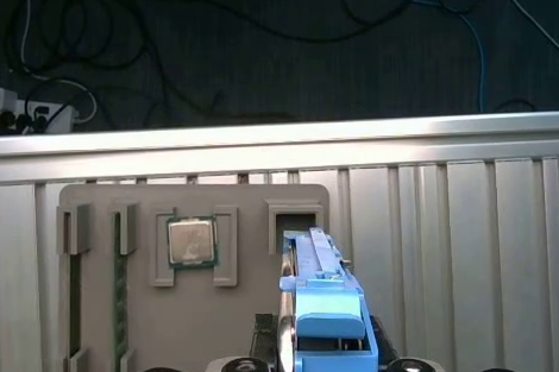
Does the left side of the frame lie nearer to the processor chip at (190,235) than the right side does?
Yes.
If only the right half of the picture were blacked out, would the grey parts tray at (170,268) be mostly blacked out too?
No.
